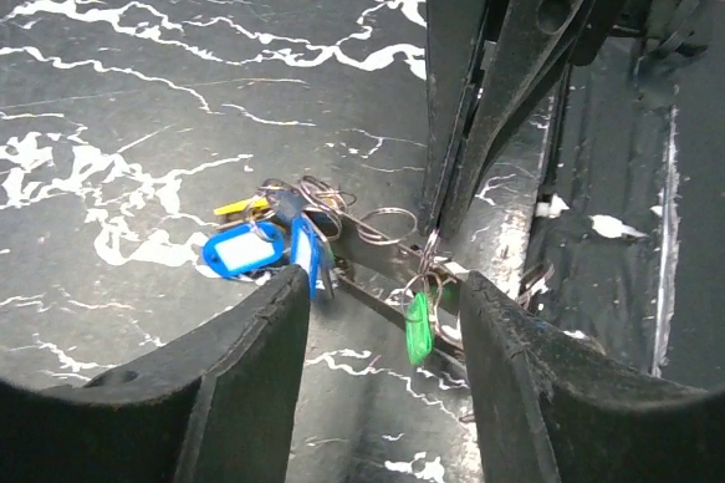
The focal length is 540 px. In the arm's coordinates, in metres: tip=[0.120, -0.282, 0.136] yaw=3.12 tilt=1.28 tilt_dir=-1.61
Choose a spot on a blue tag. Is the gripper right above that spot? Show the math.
Blue tag: pixel (236, 253)
Spot straight below the gripper: (369, 347)
Offset right in the image ≈ -0.065 m
Offset up in the image ≈ 0.043 m
Image right, in the arm's axes = (cos(yaw), sin(yaw)) = (cos(3.12), sin(3.12)) = (-1.000, 0.022)
Image up, in the arm's axes = (-sin(yaw), cos(yaw)) = (-0.022, -1.000)
Move = offset right * image right + offset up * image up = -0.065 * (-1.000, 0.022) + 0.043 * (-0.022, -1.000) = (0.064, -0.044) m
Target = tip + move = (0.120, -0.282) + (0.064, -0.044) = (0.184, -0.326) m
Length of the move = sqrt(0.064^2 + (-0.044)^2) = 0.078 m
Lined up (within 0.02 m)? 0.078 >= 0.02, so no
